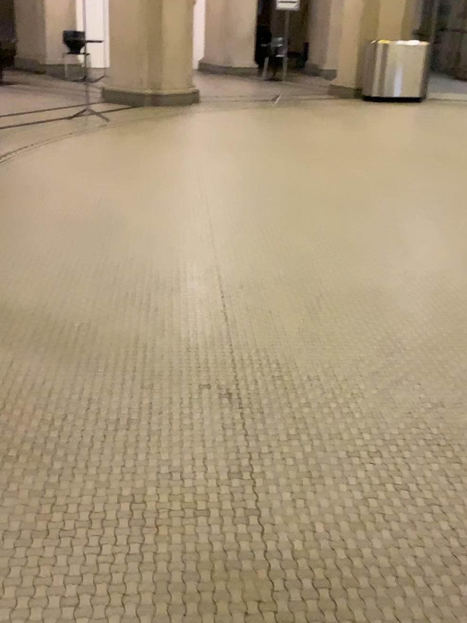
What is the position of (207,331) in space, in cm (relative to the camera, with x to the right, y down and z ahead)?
(-12, 10, 356)

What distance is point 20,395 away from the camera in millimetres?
2913

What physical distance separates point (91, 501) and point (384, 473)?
98 cm

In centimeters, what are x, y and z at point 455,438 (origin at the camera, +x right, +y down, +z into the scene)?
(83, 47, 277)

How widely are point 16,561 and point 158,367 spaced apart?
1.24 meters

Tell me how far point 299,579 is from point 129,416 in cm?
100

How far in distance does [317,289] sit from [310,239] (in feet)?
2.88

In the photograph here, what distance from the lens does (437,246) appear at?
16.3ft

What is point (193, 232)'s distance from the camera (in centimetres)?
497

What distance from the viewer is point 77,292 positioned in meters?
3.94

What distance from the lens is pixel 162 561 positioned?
6.89 ft

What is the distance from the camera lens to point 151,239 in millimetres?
4795

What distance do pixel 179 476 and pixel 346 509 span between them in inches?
21.7

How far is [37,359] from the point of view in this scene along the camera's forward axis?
3206 mm

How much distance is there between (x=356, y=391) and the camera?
3080mm

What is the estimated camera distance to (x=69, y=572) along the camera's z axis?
204 cm

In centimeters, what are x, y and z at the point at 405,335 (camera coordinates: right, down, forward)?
(84, 12, 364)
